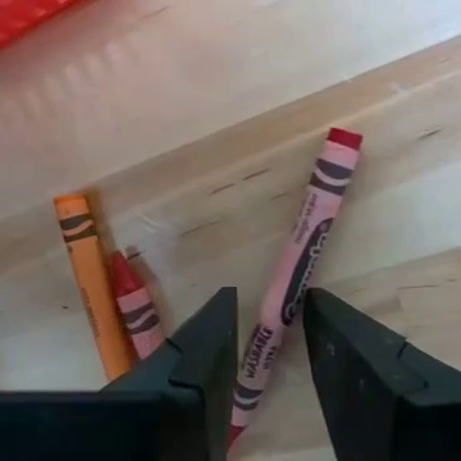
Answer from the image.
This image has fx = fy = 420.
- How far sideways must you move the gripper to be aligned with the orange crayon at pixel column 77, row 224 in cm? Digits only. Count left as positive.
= 5.5
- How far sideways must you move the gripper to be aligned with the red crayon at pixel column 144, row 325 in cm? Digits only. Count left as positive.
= 3.6
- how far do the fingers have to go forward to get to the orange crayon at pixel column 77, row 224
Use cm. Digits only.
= 1.3
